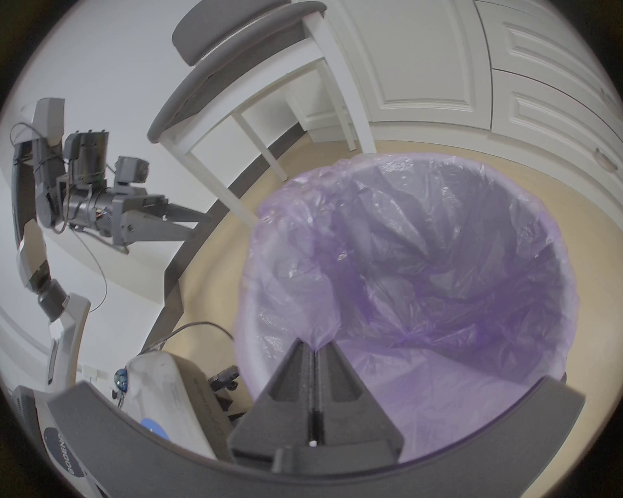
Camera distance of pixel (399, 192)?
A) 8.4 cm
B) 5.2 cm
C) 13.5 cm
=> C
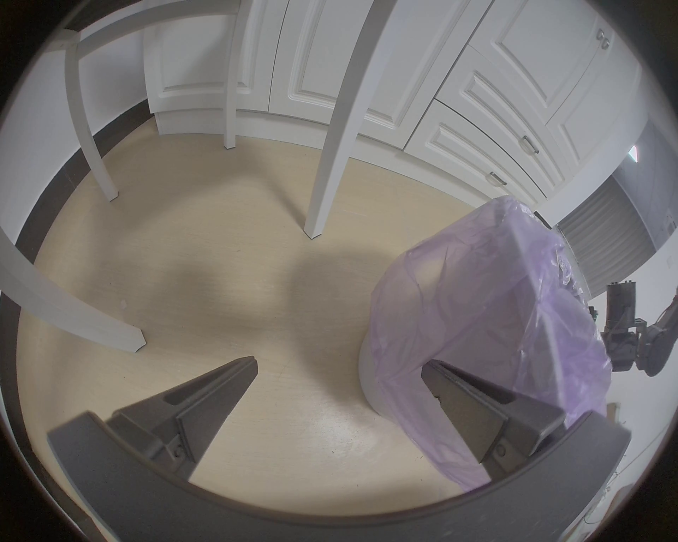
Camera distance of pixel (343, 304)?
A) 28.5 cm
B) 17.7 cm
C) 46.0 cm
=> A
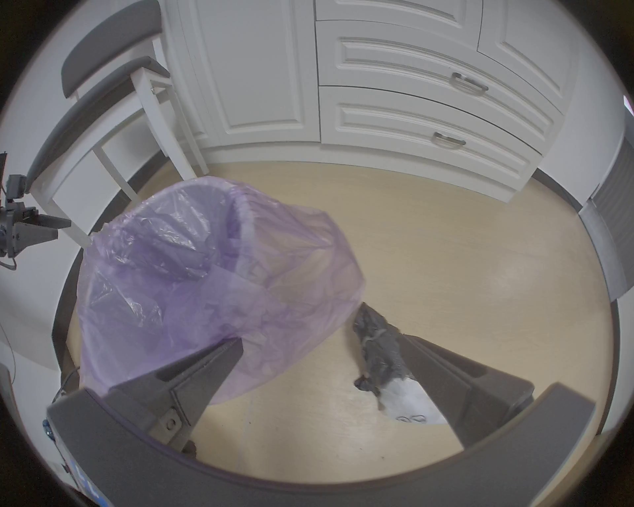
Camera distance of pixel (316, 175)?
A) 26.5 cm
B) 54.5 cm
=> B
